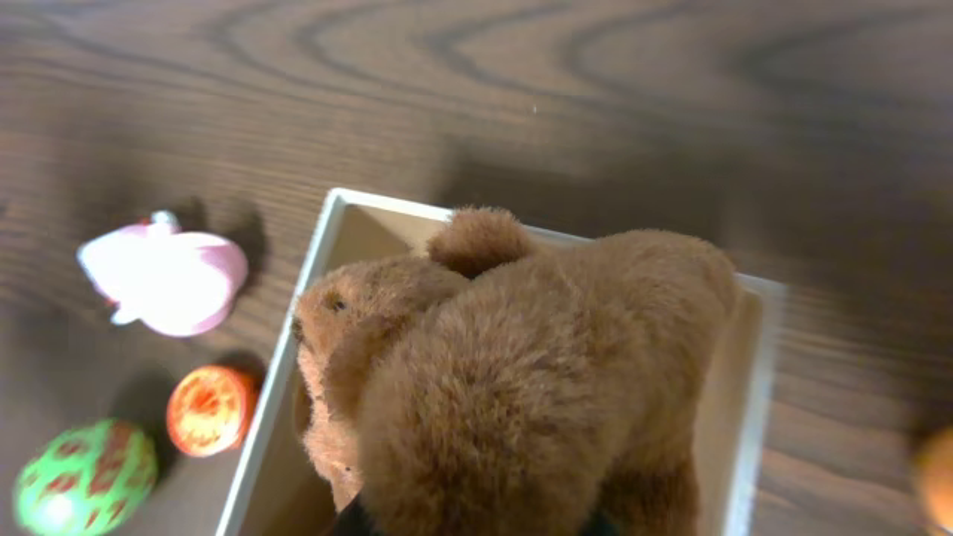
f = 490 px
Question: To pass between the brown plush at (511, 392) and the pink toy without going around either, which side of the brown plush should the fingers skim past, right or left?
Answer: left

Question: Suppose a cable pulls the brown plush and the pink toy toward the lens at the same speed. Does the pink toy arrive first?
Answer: no

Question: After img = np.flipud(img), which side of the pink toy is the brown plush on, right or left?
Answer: right

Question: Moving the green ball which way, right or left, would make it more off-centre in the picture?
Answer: left

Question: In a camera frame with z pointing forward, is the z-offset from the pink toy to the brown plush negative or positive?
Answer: negative

